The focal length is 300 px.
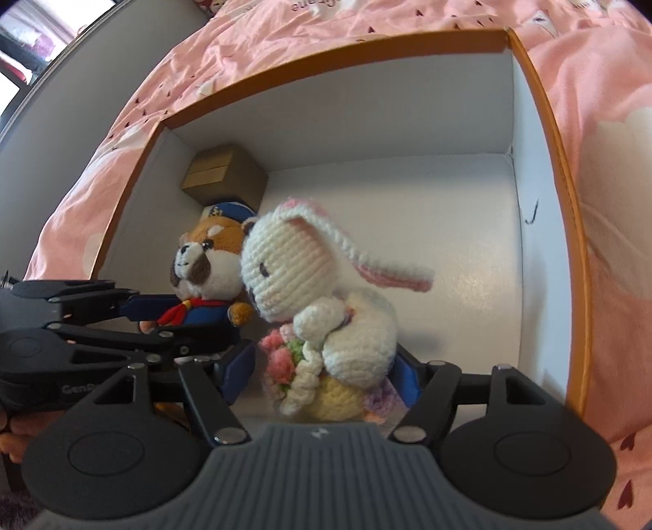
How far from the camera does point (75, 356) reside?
9.7 cm

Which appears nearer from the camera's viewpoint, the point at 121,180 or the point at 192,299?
the point at 192,299

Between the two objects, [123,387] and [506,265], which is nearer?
[123,387]

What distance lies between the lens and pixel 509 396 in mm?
74

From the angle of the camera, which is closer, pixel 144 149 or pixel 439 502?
pixel 439 502

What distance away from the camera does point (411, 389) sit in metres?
0.10

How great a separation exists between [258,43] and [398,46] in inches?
16.87

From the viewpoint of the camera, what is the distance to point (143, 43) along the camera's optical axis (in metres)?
1.15

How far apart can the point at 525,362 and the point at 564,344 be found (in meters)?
0.07

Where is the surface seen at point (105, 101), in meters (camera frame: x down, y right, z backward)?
(-0.892, -1.107, -1.092)

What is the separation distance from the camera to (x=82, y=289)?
0.16 m

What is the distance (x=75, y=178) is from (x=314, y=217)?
1.56m

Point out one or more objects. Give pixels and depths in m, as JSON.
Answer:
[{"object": "panda", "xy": [208, 261], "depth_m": 0.182}, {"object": "bunny", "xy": [326, 293], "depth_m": 0.129}, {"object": "box", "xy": [572, 212], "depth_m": 0.077}]

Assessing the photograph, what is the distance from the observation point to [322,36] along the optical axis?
14.35 inches

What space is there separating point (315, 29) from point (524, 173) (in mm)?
430

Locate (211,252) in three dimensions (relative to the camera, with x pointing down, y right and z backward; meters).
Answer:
(-0.014, -0.070, -0.188)

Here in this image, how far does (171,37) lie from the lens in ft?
4.25

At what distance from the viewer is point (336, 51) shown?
0.15 m
